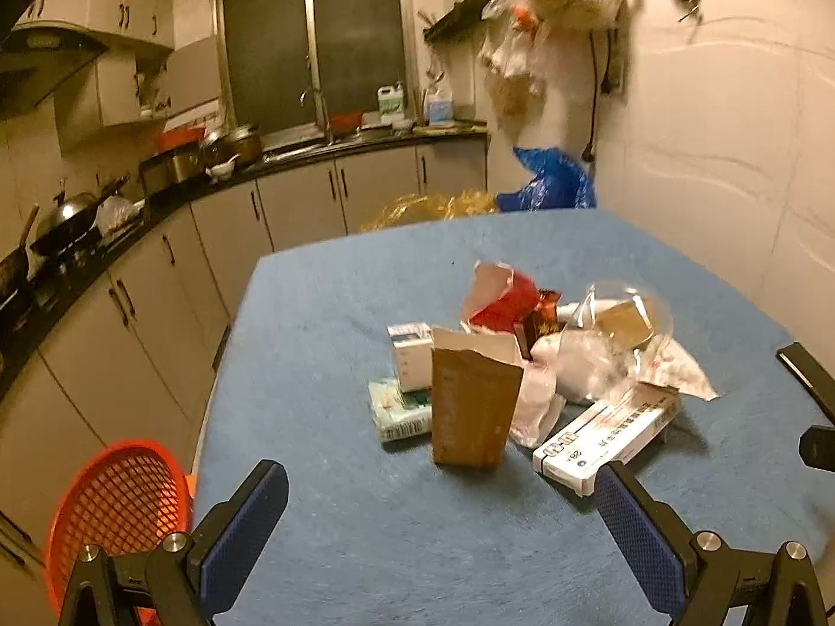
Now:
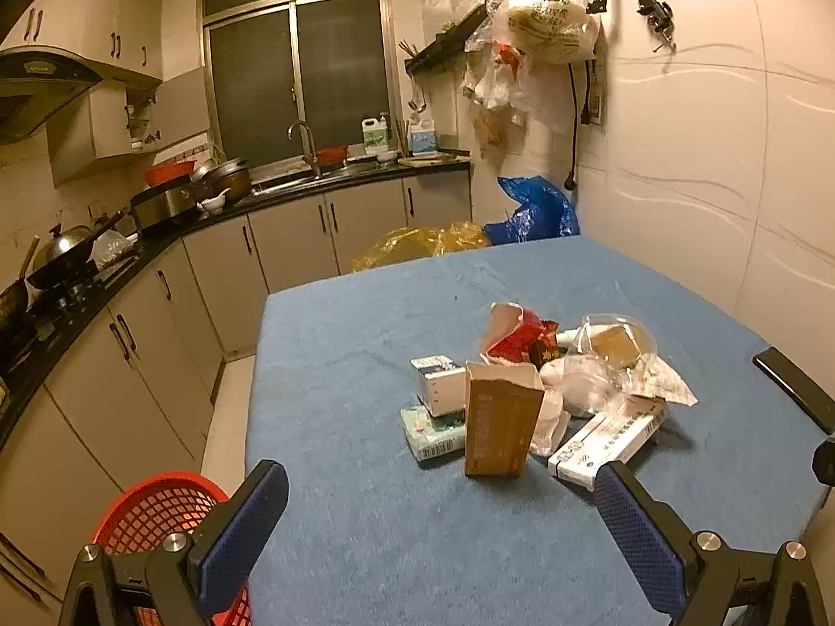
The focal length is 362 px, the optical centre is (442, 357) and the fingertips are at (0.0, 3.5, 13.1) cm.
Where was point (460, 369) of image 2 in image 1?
[432, 337]
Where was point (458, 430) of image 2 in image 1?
[428, 409]
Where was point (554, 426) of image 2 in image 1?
[543, 413]
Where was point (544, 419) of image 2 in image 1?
[531, 403]
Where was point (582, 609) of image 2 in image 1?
out of view
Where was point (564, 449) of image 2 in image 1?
[553, 441]
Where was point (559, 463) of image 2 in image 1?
[546, 458]
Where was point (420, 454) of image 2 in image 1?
[383, 434]
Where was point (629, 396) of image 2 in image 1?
[637, 383]
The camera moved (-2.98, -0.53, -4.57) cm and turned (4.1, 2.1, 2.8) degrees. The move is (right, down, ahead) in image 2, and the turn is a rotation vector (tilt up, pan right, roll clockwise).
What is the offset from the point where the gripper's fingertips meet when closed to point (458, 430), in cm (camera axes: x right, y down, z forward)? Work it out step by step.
In image 1: (428, 409)
Lens distortion: small
Without the rotation = (428, 409) rotated by (-4.1, -2.1, -2.8) degrees = (418, 437)
Shift in x = 418 - 458 = -40 px
Pixels from centre = 418 - 442 = -24 px
Depth = (focal length × move right - pixels from centre × move ahead) / shift = (362 × (-2.98) - (-24) × (-4.57)) / (-40) = (-1078.76 - 109.68) / (-40) = -1188.44 / (-40) = 29.7 cm
Right of the camera = (x - centre x) × depth / focal length = (458 - 442) × 29.7 / 362 = 1.3 cm
Down from the camera = (y - centre y) × depth / focal length = (430 - 357) × 29.7 / 362 = 6.0 cm
From the fingertips = (right, down, depth) - fingertips = (1.3, 6.0, 29.7) - (0.0, 3.5, 13.1) = (1.3, 2.5, 16.6) cm
Between the fingers? no
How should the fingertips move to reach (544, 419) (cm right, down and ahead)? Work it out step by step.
In image 1: (531, 403)
Lens distortion: too large to triangulate
Depth by eye ≈ 28.0 cm
Right of the camera ≈ 8.2 cm
Down from the camera ≈ 4.9 cm
From the fingertips = (right, down, depth) - fingertips = (8.2, 4.9, 28.0) - (0.0, 3.5, 13.1) = (8.2, 1.4, 14.9) cm
Between the fingers? no
